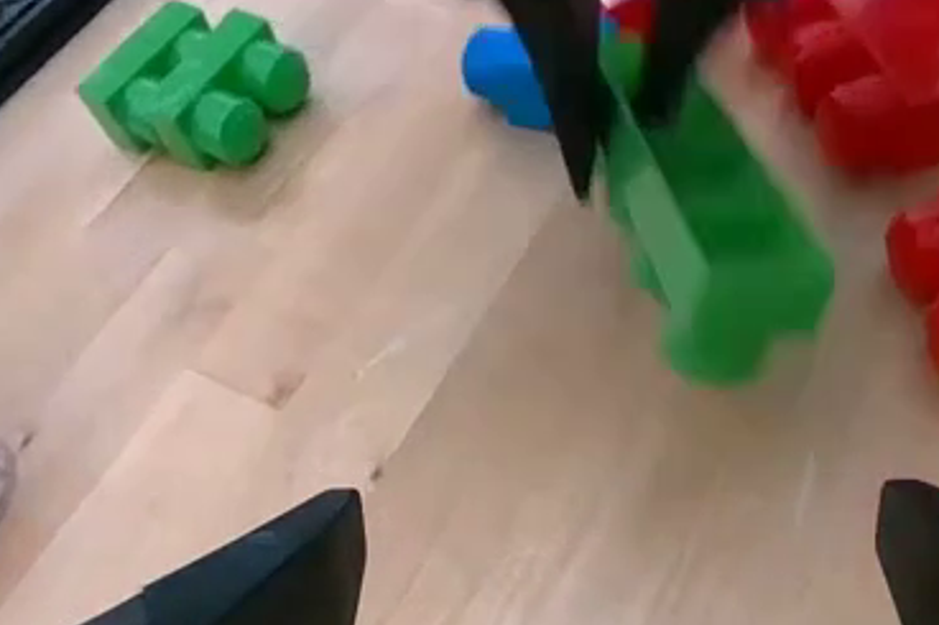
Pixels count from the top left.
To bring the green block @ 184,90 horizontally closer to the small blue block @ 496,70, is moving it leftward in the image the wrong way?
Yes.
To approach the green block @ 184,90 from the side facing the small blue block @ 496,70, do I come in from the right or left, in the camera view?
Right.
